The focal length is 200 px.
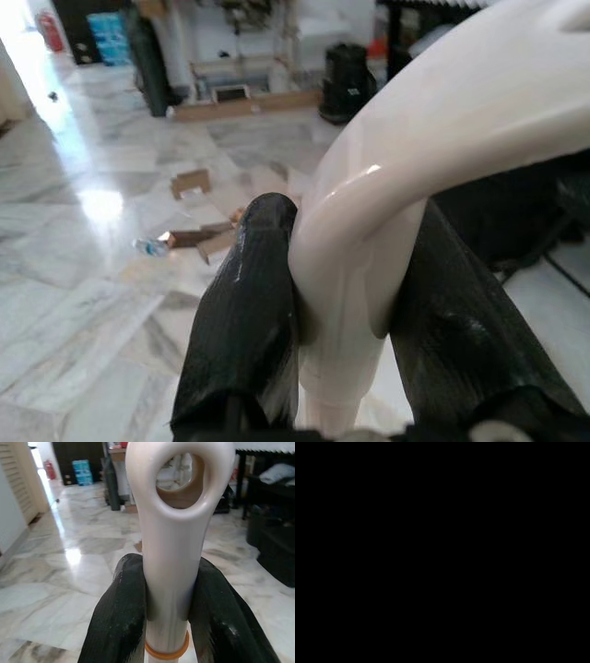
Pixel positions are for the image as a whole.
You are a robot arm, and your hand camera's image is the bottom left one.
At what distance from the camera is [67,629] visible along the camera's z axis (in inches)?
40.53

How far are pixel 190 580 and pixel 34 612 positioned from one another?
130.5 cm

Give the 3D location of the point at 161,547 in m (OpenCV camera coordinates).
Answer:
(0.004, -0.002, 0.063)

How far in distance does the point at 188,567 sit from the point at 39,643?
3.726ft

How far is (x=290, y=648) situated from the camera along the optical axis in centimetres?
85.3

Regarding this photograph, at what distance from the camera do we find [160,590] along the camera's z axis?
0.073 m

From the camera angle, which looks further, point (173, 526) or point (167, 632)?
point (167, 632)

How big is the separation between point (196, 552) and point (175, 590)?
0.054ft

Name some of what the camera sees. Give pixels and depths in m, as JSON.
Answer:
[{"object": "cream broom handle", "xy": [172, 531], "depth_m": 0.060}]

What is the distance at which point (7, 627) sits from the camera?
106.9 cm

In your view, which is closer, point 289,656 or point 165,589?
point 165,589

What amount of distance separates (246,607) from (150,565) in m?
0.036

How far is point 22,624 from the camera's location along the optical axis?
3.540 ft

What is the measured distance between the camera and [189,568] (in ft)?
0.227

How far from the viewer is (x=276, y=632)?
2.991 feet

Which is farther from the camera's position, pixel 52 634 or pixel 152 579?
pixel 52 634

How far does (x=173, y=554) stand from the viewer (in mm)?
64

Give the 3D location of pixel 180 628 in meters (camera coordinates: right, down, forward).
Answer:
(0.015, 0.035, 0.091)
